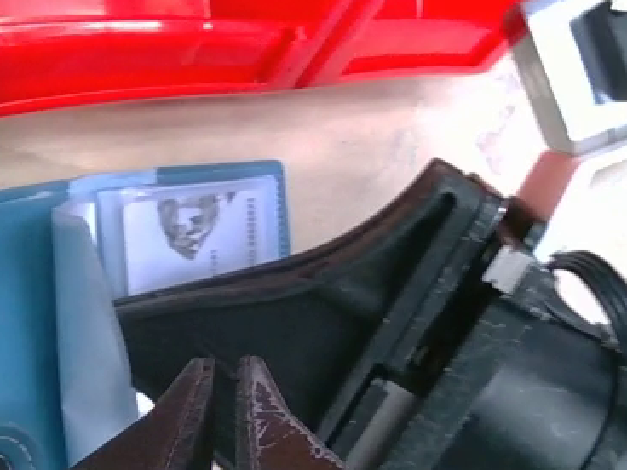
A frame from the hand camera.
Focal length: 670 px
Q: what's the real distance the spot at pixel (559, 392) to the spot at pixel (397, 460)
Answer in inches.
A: 1.7 inches or so.
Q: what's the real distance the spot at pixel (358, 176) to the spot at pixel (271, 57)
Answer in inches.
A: 4.1 inches or so.
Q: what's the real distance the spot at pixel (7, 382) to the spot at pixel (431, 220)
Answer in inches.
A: 5.0 inches or so.
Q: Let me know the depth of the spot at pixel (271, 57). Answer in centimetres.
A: 20.9 centimetres from the camera.
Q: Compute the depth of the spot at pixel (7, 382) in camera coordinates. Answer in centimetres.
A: 18.2 centimetres, roughly.
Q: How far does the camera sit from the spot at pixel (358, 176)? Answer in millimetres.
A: I'd estimate 303 millimetres.
